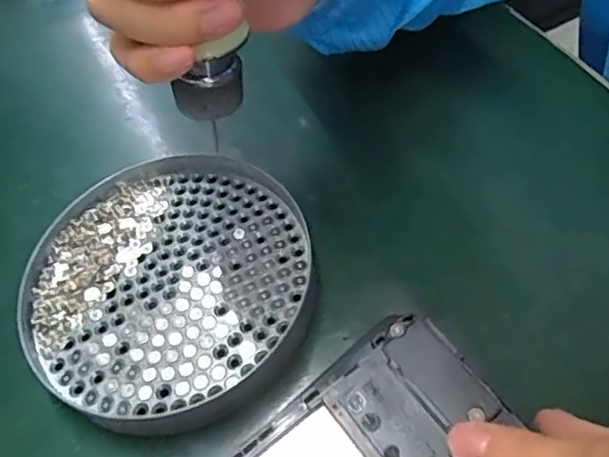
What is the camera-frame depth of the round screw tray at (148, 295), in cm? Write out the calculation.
Opposite edges: (18, 295), (316, 295)
True span parallel to the image plane ≈ 12.2 cm
Apparent span = 316 - 18 = 298 px
Focal length ≈ 610 px
Depth = focal length * true span / apparent span = 610 * 12.2 / 298 = 25.0 cm
